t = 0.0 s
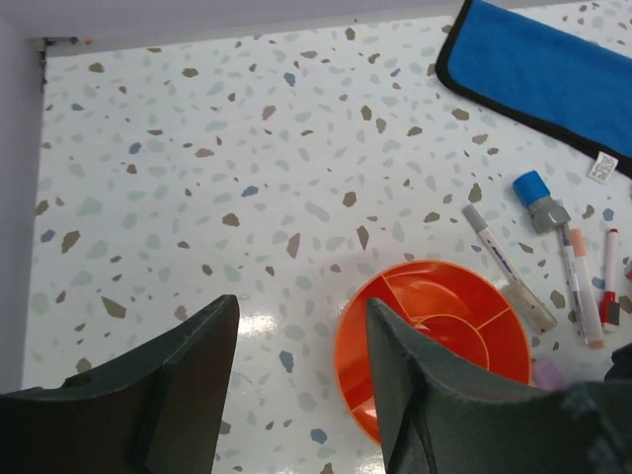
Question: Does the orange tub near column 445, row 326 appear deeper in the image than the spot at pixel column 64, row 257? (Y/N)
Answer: N

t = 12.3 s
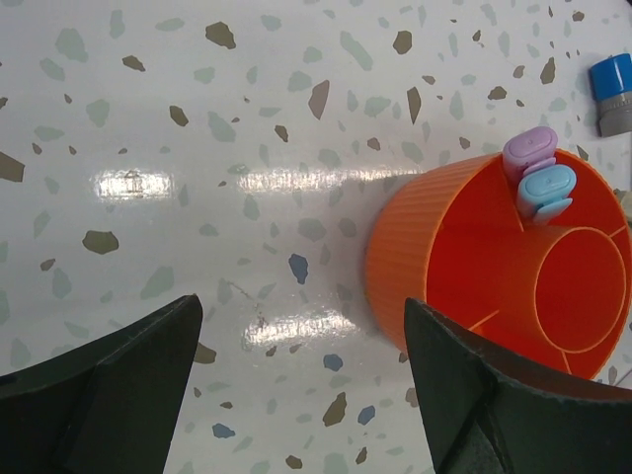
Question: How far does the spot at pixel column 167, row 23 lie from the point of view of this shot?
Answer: 23.2 centimeters

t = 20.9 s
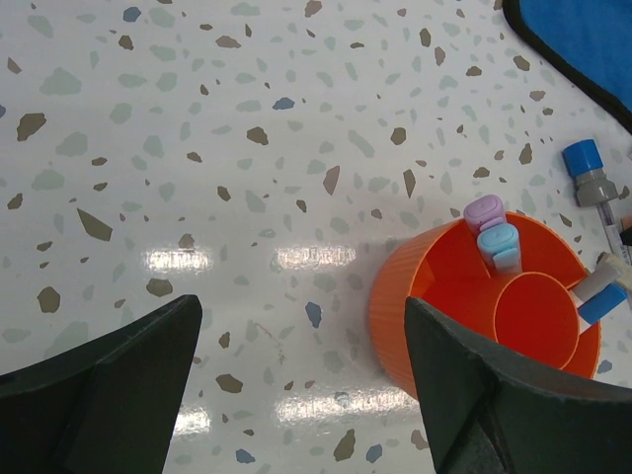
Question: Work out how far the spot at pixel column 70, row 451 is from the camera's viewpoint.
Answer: 7.0 centimeters

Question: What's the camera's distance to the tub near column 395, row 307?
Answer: 25.3 centimeters

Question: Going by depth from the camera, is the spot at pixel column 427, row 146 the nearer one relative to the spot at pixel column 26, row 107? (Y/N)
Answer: N

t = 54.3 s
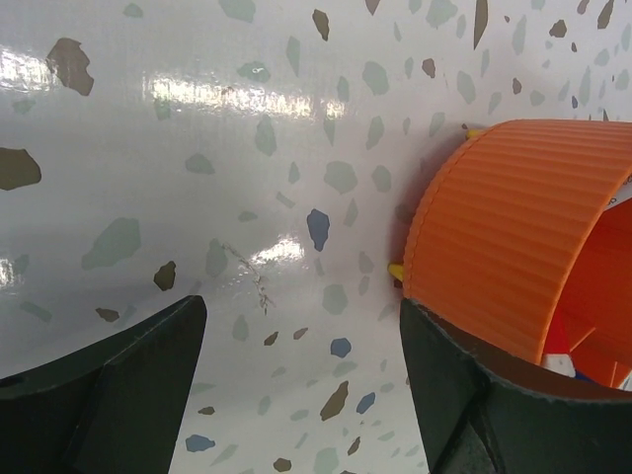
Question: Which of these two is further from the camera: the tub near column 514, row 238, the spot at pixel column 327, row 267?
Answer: the spot at pixel column 327, row 267

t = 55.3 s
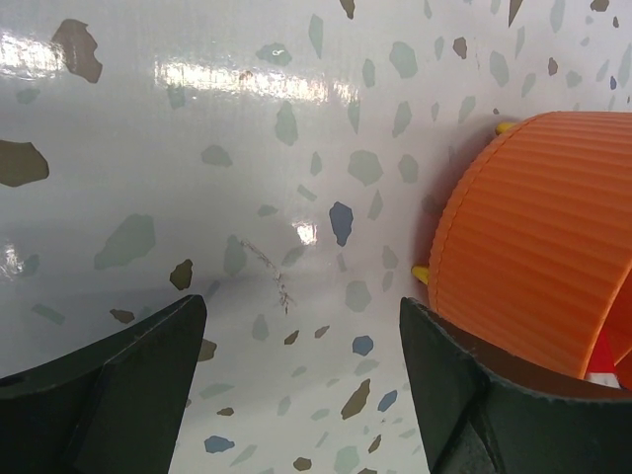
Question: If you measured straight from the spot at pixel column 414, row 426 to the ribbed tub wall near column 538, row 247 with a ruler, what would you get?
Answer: 17.1 centimeters

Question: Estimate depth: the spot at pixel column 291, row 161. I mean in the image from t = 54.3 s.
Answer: 17.3 centimeters

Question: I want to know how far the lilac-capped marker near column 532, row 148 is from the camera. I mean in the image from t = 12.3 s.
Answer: 17.4 centimeters

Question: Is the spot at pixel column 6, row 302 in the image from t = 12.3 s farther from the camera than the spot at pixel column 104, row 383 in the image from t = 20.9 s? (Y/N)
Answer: Y

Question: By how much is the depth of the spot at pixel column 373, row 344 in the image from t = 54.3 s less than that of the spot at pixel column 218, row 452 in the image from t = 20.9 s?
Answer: 5.4 centimeters

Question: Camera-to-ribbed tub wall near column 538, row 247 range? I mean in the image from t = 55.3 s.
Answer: 13.9 centimeters

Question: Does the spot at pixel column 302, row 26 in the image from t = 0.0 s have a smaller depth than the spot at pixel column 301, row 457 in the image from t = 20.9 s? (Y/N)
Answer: N

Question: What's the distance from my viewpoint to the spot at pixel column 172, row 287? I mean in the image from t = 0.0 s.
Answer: 39.3 centimeters

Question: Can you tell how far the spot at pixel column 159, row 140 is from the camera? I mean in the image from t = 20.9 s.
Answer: 30.9 centimeters

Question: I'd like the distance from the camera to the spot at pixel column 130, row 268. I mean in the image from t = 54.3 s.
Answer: 14.9 centimeters

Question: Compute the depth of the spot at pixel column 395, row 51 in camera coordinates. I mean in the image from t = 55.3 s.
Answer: 16.8 centimeters

